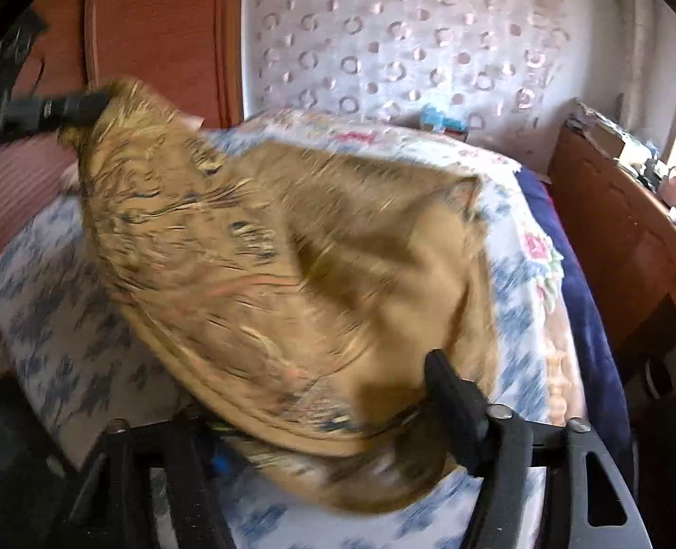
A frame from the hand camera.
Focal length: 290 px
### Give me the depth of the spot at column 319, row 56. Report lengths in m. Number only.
1.73

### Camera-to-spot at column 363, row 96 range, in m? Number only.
1.88

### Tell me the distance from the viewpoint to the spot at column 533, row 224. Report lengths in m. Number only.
0.86

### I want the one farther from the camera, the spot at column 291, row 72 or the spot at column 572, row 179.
spot at column 291, row 72

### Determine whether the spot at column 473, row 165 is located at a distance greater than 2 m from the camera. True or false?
false

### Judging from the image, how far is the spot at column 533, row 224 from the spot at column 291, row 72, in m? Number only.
1.99

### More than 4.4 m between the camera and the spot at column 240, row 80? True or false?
false

